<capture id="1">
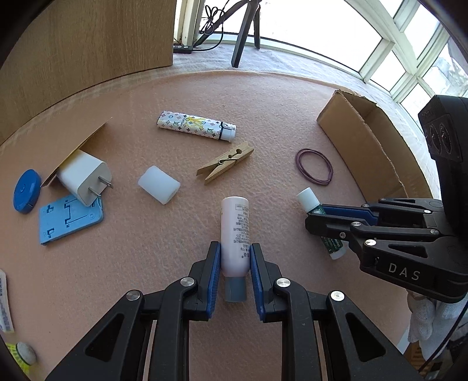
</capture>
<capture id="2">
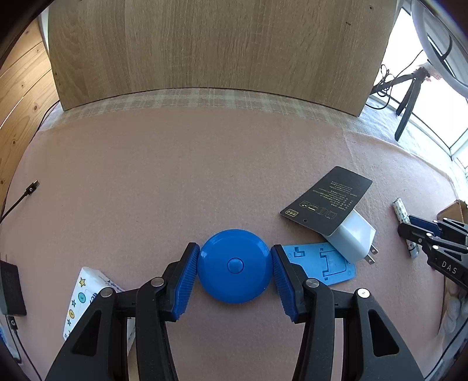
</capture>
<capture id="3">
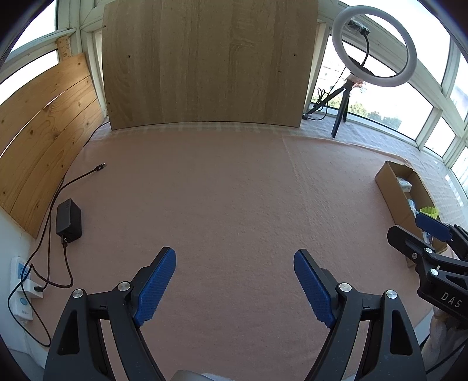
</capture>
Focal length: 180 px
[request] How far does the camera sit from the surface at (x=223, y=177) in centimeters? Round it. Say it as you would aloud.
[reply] Thirty-two centimetres
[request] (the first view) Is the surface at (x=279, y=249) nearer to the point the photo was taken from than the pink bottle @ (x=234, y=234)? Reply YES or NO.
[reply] NO
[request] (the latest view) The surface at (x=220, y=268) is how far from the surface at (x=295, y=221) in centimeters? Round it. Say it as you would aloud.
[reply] Fourteen centimetres
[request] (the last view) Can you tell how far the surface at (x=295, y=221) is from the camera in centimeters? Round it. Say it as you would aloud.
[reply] Twenty-eight centimetres
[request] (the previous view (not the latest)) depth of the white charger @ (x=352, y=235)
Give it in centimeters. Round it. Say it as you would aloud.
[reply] Eleven centimetres
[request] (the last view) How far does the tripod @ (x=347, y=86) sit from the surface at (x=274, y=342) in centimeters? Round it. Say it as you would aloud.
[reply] Sixty-five centimetres
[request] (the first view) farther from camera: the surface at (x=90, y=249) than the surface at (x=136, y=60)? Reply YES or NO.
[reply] NO
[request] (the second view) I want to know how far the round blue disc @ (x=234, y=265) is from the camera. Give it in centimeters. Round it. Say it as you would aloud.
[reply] Ten centimetres
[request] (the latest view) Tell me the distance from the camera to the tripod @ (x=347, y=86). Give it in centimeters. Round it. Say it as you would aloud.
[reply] Forty centimetres
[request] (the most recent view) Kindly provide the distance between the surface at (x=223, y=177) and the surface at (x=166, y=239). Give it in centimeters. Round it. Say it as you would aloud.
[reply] Fifteen centimetres
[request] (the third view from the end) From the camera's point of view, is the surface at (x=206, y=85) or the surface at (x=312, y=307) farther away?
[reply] The surface at (x=206, y=85)
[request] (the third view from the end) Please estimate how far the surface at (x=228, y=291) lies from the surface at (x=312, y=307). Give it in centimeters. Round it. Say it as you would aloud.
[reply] Six centimetres
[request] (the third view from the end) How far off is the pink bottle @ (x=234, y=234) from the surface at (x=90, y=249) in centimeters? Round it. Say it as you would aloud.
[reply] Twelve centimetres
